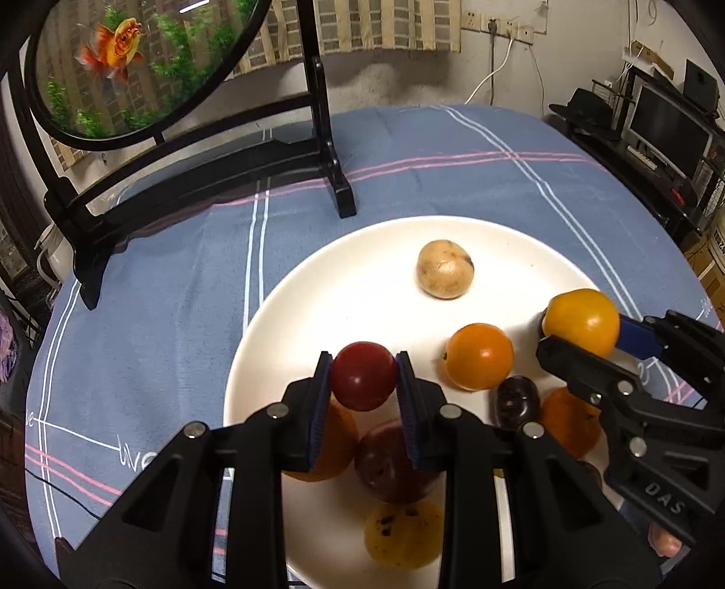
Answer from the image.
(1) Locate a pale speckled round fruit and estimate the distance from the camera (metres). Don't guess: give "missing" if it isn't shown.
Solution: column 445, row 275, 0.171 m
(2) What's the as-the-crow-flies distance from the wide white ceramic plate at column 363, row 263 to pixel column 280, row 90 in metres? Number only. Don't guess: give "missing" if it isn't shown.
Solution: 0.821
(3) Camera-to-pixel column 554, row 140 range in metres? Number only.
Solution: 0.325
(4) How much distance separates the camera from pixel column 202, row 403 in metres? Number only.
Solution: 0.153
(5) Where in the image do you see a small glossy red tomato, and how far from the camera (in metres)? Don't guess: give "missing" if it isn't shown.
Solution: column 363, row 375, 0.105 m
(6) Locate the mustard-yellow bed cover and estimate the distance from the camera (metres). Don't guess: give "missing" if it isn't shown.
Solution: missing
